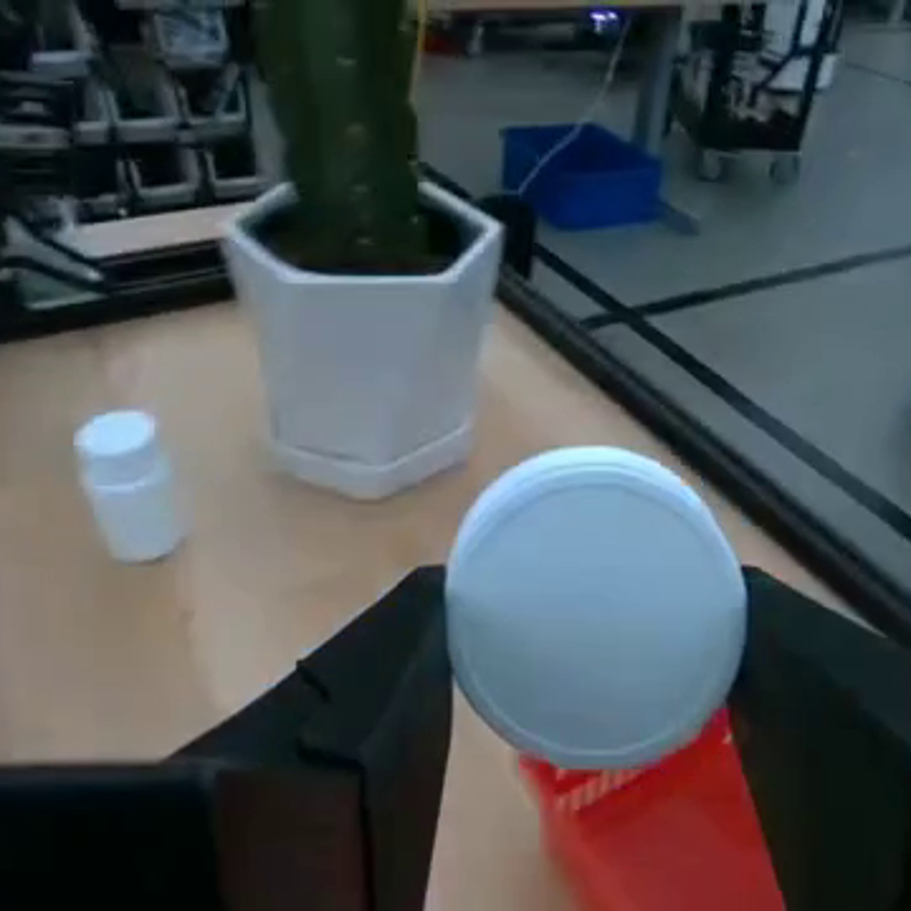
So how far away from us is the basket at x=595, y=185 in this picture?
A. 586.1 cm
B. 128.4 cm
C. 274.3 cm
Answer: C. 274.3 cm
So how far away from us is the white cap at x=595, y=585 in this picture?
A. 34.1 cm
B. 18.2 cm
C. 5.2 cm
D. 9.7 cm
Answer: D. 9.7 cm
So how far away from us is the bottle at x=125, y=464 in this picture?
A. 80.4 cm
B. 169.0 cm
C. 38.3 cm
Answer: C. 38.3 cm
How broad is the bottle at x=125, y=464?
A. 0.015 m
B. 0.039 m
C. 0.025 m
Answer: B. 0.039 m
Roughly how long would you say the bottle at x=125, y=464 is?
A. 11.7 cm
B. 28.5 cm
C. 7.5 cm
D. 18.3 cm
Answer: C. 7.5 cm
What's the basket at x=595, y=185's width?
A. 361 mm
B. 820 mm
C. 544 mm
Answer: C. 544 mm
